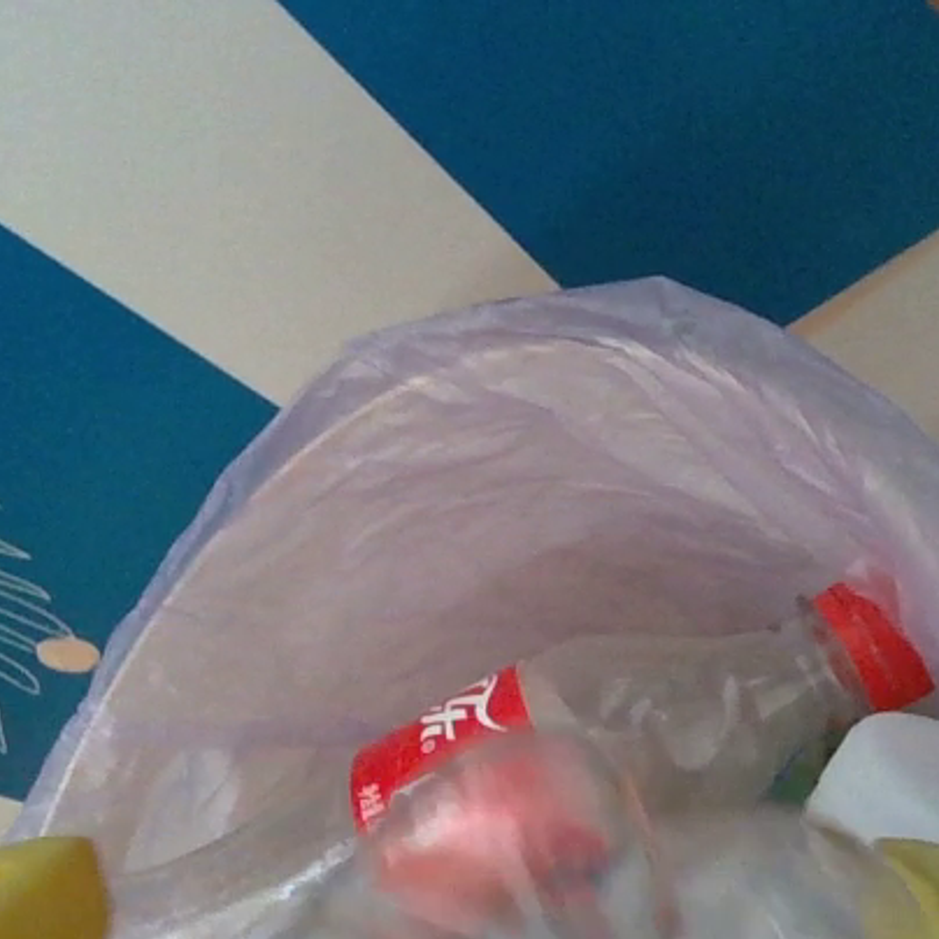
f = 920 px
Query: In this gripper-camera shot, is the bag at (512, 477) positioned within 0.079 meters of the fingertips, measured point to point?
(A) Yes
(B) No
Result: (B)
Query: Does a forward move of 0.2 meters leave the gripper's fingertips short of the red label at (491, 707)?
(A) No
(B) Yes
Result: (A)
